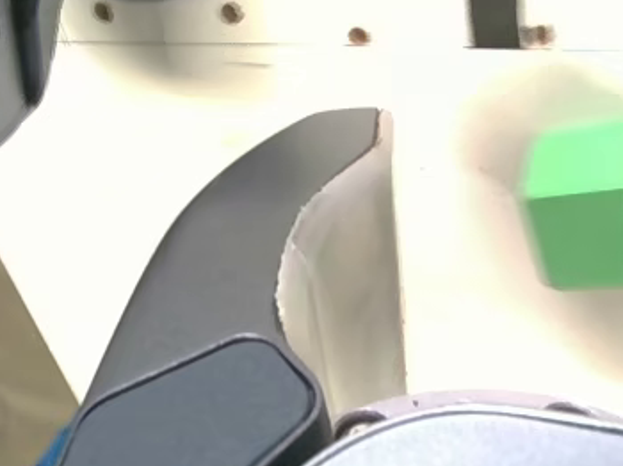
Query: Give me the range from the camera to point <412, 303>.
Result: 32.1 cm.
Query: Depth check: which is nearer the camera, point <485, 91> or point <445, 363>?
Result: Point <485, 91>.
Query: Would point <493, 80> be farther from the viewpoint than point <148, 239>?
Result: Nope.
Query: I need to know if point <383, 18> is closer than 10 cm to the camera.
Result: Nope.
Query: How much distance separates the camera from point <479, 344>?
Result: 32.1 cm.
